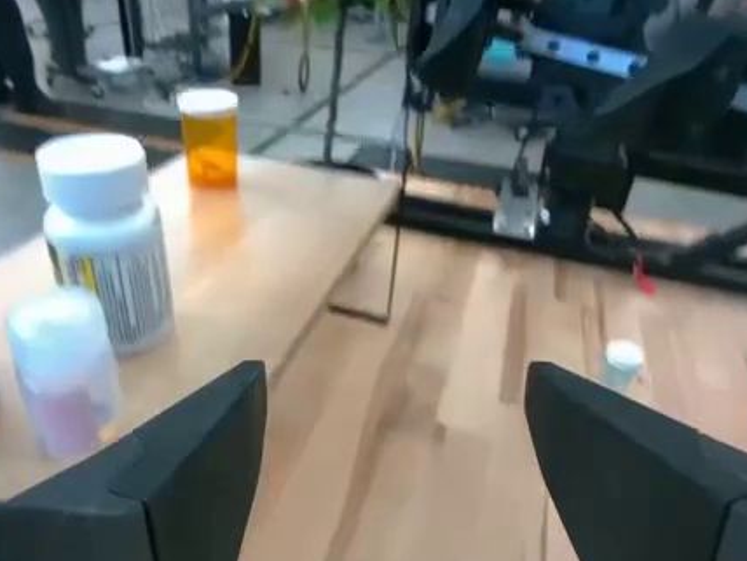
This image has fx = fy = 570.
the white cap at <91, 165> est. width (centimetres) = 4.2
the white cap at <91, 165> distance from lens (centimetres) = 23.2
